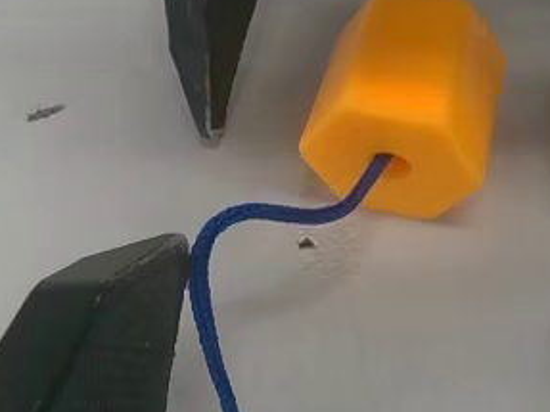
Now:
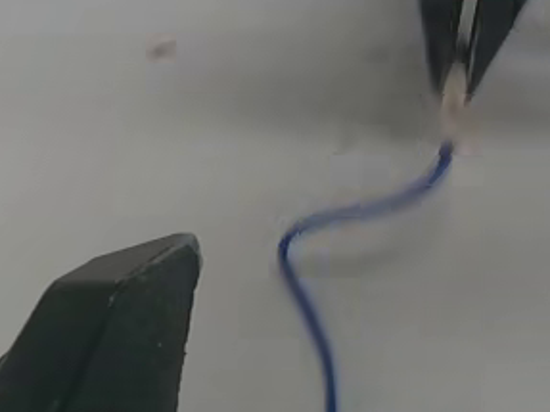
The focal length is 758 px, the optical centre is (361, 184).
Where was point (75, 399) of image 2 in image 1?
on the gripper
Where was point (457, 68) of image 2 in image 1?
moved
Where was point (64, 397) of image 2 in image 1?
on the gripper
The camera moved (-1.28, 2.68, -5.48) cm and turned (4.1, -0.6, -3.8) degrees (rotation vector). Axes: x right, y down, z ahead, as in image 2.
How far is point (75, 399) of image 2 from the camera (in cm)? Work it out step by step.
In image 1: it moves with the camera, so can't triangulate
Depth by eye ≈ 6.2 cm
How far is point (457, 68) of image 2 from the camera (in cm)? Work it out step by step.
In image 1: it moved, so can't triangulate
Depth by eye ≈ 18.4 cm
